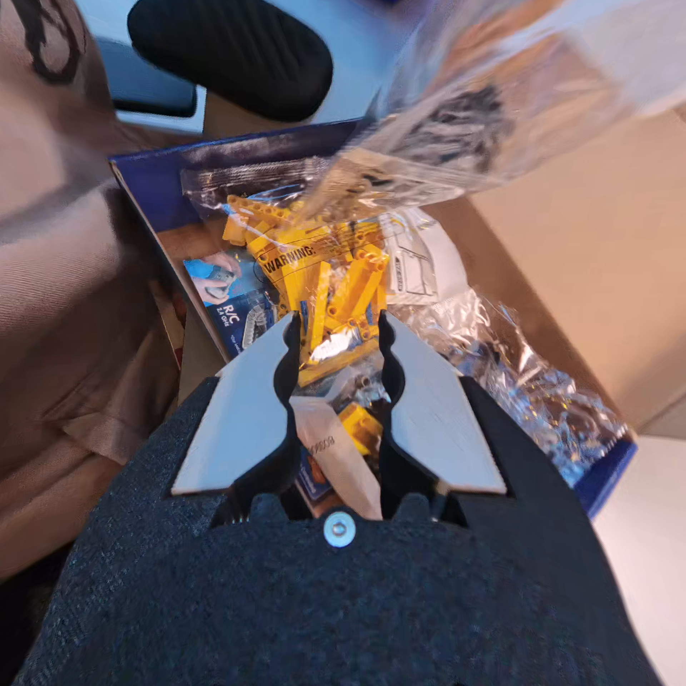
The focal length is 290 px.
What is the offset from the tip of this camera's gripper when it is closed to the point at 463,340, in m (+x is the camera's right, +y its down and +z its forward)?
(0.101, 0.012, 0.089)

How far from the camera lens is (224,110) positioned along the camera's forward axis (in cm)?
27.1

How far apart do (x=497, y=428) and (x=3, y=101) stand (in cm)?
26.9

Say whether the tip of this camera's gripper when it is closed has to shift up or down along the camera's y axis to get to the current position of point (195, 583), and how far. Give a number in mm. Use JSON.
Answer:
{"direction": "down", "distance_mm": 52}

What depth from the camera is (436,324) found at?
0.235 meters

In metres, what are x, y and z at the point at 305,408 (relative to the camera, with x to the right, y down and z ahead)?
(-0.022, 0.038, 0.167)

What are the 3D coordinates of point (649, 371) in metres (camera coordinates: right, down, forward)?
(0.238, 0.022, 0.223)

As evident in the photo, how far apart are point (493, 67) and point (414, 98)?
21 mm

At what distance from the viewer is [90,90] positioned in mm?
212

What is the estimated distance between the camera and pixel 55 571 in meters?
0.213

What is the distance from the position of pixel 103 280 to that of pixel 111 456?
0.105 metres

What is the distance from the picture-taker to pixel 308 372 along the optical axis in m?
0.191

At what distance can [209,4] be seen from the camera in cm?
27.5

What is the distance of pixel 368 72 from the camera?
328 mm

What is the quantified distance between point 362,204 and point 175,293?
170 mm

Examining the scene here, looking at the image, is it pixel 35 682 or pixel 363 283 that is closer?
pixel 35 682

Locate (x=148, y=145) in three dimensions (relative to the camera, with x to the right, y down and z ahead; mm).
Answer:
(-165, -168, 244)

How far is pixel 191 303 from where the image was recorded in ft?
0.677

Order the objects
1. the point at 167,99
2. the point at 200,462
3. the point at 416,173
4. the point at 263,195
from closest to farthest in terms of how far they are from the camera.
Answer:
the point at 200,462, the point at 416,173, the point at 263,195, the point at 167,99

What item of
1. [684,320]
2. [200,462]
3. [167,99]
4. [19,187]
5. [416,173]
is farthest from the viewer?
[167,99]

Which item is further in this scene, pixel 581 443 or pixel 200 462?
pixel 581 443

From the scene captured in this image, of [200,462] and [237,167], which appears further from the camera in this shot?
[237,167]

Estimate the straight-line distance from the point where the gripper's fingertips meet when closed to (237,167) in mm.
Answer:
134

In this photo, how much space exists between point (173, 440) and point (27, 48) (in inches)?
9.68

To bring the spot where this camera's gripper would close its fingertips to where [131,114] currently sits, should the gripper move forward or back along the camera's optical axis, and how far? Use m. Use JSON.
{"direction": "forward", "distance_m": 0.184}

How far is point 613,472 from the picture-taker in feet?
0.654

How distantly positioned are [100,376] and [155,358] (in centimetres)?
3.3
